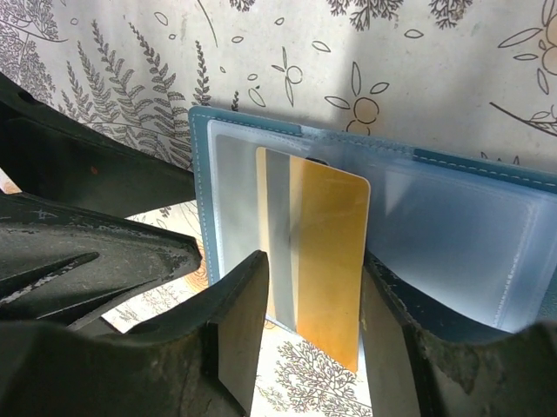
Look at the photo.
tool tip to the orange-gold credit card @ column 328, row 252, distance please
0.3 in
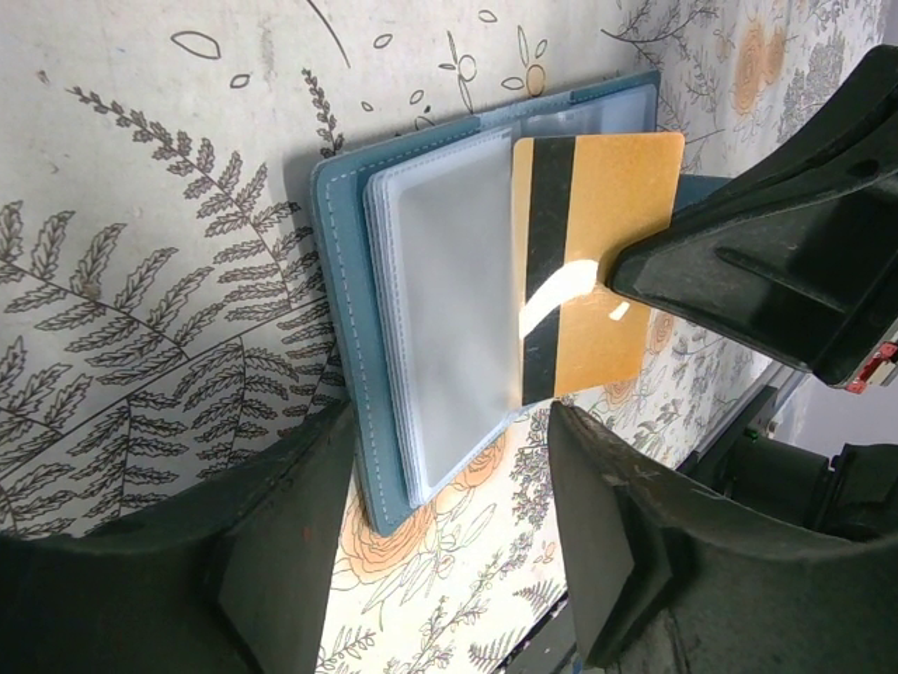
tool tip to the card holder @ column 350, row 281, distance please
1.7 in
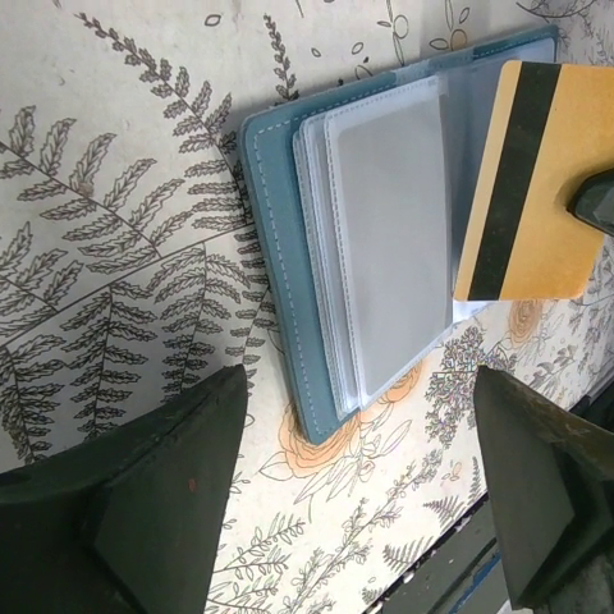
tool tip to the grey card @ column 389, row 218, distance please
2.0 in
